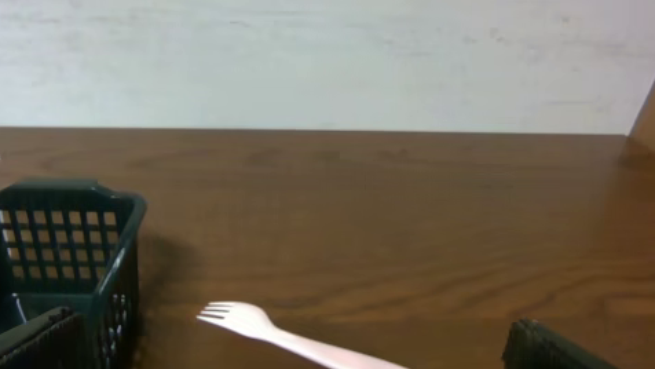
The spot at pixel [321, 320] has a depth from the camera of 12.9 inches.
Measured from the camera, the spot at pixel [478, 47] is 23.3 inches away.
Between the spot at pixel [483, 227] and the spot at pixel [161, 55], the one more in the foreground is the spot at pixel [483, 227].
The spot at pixel [237, 55] lies at roughly 21.8 inches from the camera.
The camera depth at the spot at pixel [175, 47] is 21.2 inches.
Relative to the camera, the spot at pixel [307, 347] sits at a depth of 11.9 inches.
